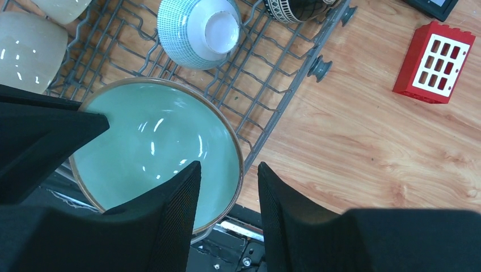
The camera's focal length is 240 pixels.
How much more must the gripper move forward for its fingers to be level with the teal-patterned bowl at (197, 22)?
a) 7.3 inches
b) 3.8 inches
a)
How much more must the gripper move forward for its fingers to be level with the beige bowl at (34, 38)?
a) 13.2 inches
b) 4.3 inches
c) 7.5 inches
c)
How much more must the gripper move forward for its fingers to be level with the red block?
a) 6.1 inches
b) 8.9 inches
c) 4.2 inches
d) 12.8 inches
b)
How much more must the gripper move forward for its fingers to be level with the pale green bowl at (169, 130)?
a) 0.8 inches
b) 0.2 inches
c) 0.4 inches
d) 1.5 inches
d)
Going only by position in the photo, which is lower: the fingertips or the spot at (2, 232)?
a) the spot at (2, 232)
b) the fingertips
a)
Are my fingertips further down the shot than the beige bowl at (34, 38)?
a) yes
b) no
a)
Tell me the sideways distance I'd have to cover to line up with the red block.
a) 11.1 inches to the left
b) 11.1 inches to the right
b)
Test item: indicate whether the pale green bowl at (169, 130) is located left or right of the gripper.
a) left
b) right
a)
